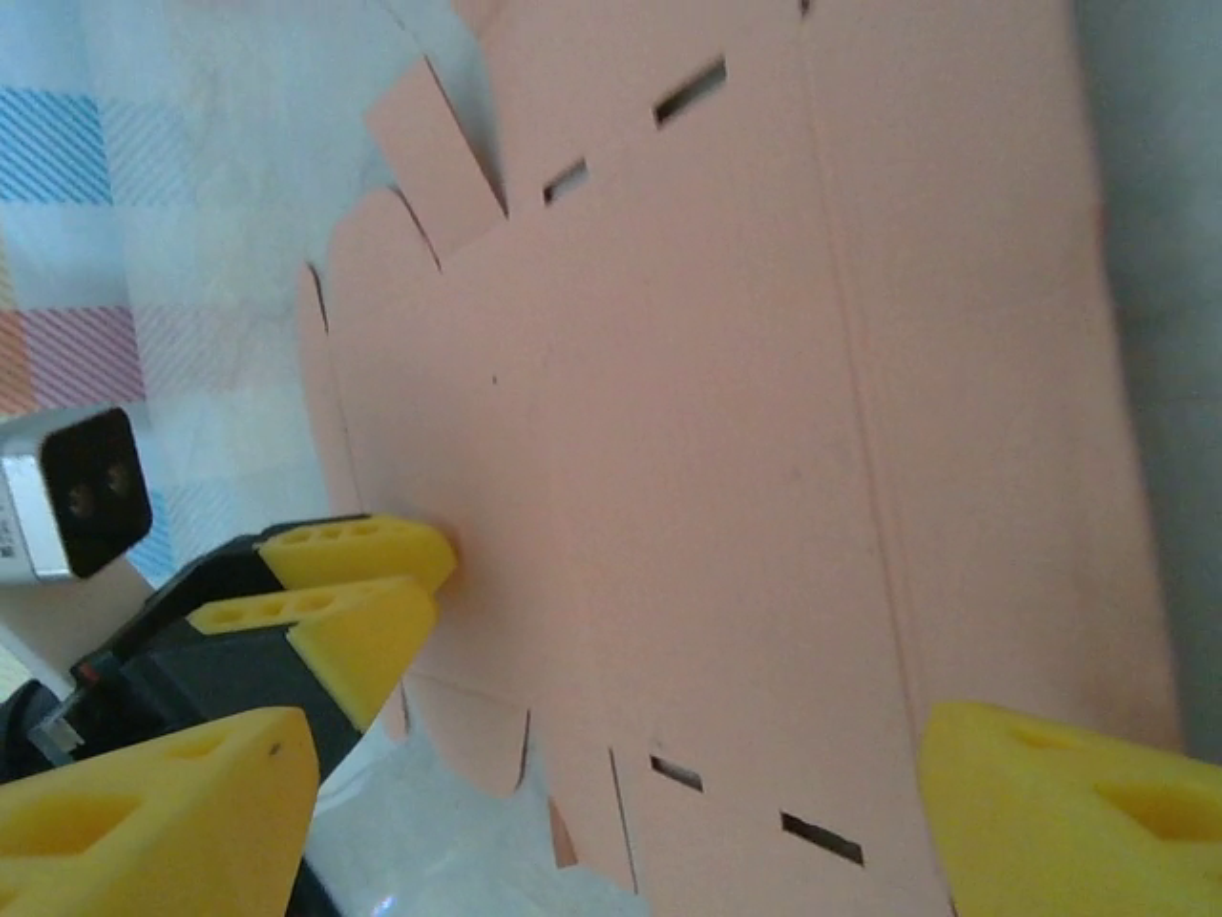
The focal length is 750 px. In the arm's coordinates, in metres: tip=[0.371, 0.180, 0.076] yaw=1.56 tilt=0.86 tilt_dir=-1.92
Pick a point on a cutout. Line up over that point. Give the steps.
Cutout: at (711, 77)
Where the gripper would land: (882, 601)
Offset right in the picture ≈ -0.040 m
Offset up in the picture ≈ 0.097 m
Picture right, in the arm's axes = (cos(yaw), sin(yaw)) = (cos(1.56), sin(1.56)) = (0.011, 1.000)
Picture up, in the arm's axes = (-sin(yaw), cos(yaw)) = (-1.000, 0.011)
Move = offset right × picture right + offset up × picture up = -0.040 × (0.011, 1.000) + 0.097 × (-1.000, 0.011) = (-0.097, -0.039) m
Target = tip + move = (0.371, 0.180) + (-0.097, -0.039) = (0.274, 0.141) m
Length of the move = √((-0.097)² + (-0.039)²) = 0.105 m
Already lined up (within 0.02 m)? 0.105 ≥ 0.02, so no
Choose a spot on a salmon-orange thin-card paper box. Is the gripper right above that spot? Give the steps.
Salmon-orange thin-card paper box: at (753, 411)
Where the gripper would land: (882, 601)
Offset right in the picture ≈ -0.029 m
Offset up in the picture ≈ 0.033 m
Picture right, in the arm's axes = (cos(yaw), sin(yaw)) = (cos(1.56), sin(1.56)) = (0.011, 1.000)
Picture up, in the arm's axes = (-sin(yaw), cos(yaw)) = (-1.000, 0.011)
Move = offset right × picture right + offset up × picture up = -0.029 × (0.011, 1.000) + 0.033 × (-1.000, 0.011) = (-0.033, -0.029) m
Target = tip + move = (0.371, 0.180) + (-0.033, -0.029) = (0.338, 0.151) m
Length of the move = √((-0.033)² + (-0.029)²) = 0.044 m
Lined up (within 0.02 m)? 0.044 ≥ 0.02, so no
